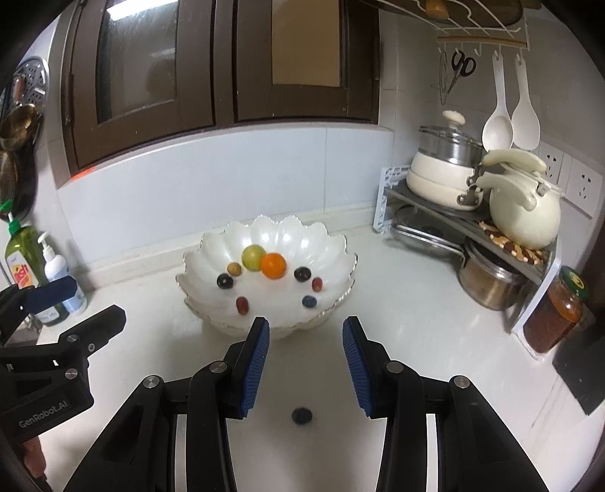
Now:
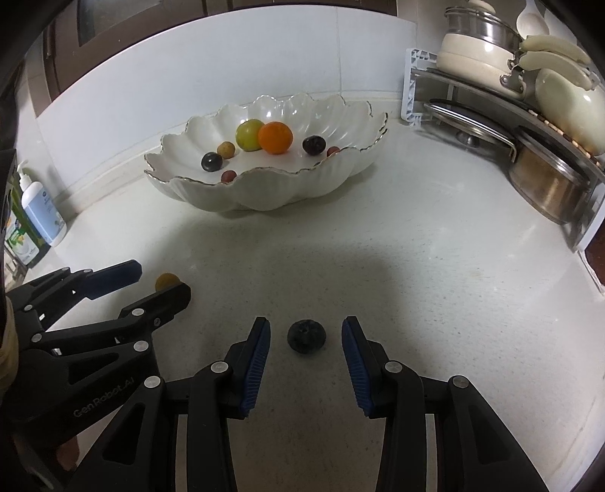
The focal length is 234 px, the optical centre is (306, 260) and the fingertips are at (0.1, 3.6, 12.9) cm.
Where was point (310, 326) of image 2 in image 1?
[304, 410]
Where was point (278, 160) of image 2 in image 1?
[276, 286]
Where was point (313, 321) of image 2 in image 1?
[306, 408]
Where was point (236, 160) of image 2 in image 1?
[242, 279]
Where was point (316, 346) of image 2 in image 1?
[307, 421]
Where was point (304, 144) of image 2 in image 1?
[295, 273]
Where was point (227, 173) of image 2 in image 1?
[240, 300]
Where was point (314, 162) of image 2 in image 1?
[303, 291]
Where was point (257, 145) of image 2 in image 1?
[258, 269]
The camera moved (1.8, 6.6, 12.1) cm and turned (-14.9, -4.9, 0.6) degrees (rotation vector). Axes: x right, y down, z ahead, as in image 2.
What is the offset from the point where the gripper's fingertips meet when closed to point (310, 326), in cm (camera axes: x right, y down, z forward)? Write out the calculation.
Match in image 1: (304, 410)
Lens distortion: too large to triangulate
Depth ≈ 13.4 cm
Right of the camera = (x − centre x) × depth / focal length = (310 − 306) × 13.4 / 234 = 0.2 cm
Down from the camera = (y − centre y) × depth / focal length = (326 − 260) × 13.4 / 234 = 3.8 cm
From the fingertips = (right, down, depth) − fingertips = (0.2, 3.8, 13.4) − (0.1, 3.6, 12.9) = (0.1, 0.2, 0.5) cm
Would closing now pinch that exact spot? yes
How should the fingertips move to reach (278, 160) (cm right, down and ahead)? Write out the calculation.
Match in image 1: (276, 286)
Lens distortion: too large to triangulate
Depth ≈ 28.0 cm
Right of the camera ≈ -3.5 cm
Down from the camera ≈ -12.9 cm
From the fingertips = (right, down, depth) − fingertips = (-3.5, -12.9, 28.0) − (0.1, 3.6, 12.9) = (-3.6, -16.5, 15.1) cm
Would closing now pinch that exact spot? no
